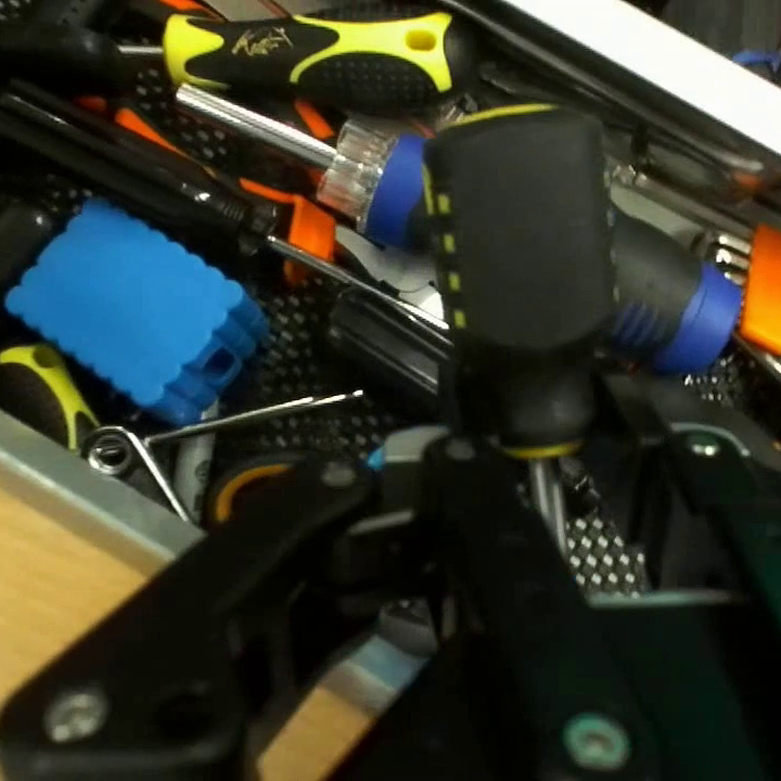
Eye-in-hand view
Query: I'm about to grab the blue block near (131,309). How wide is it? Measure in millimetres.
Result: Just about 56 mm.
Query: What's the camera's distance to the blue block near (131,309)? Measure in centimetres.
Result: About 28.9 cm.
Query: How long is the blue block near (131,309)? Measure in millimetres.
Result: 84 mm end to end.
